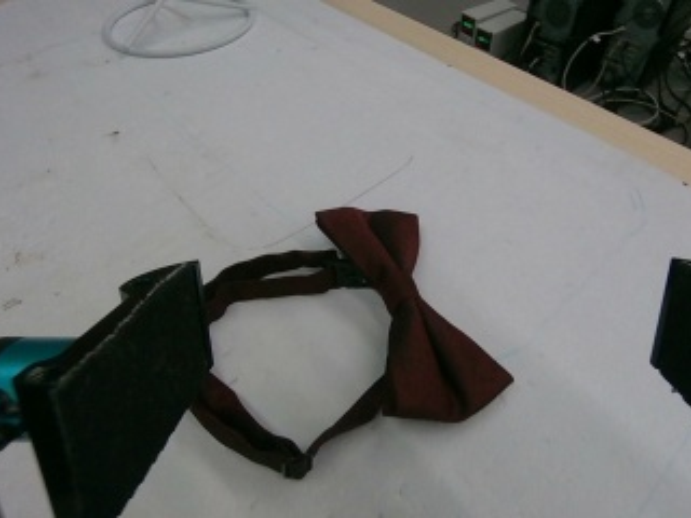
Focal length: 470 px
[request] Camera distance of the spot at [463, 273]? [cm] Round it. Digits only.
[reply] 24
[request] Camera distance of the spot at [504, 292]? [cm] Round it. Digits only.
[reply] 23
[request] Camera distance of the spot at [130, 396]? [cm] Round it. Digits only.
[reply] 7
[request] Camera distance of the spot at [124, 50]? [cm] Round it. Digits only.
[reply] 42
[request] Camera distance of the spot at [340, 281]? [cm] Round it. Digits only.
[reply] 24
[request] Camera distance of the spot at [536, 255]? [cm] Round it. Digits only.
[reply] 25
